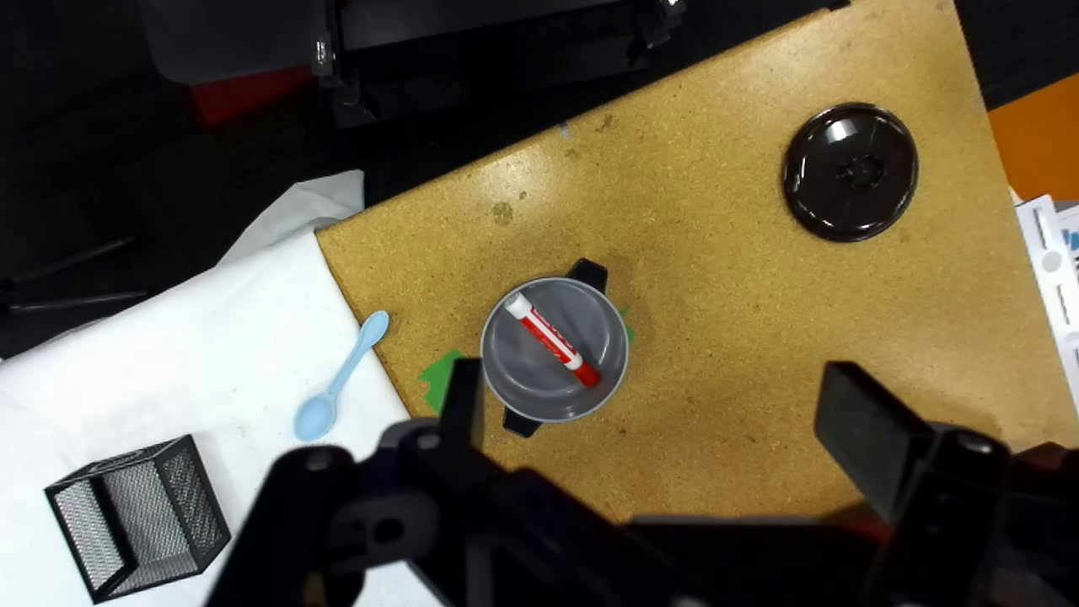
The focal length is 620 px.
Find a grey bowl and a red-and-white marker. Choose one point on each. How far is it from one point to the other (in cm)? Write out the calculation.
Grey bowl: pixel (514, 372), depth ≈ 57.3 cm
Red-and-white marker: pixel (548, 334), depth ≈ 52.2 cm
Offset across the image ≈ 4.8 cm
Depth offset = 57.3 - 52.2 = 5.1 cm
Total distance = √(offset across the image² + depth offset²) = √(4.8² + 5.1²) = 7.0 cm
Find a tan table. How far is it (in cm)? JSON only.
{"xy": [716, 278], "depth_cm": 57.0}
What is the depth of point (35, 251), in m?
1.281
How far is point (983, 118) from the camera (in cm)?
55.3
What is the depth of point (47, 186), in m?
1.258
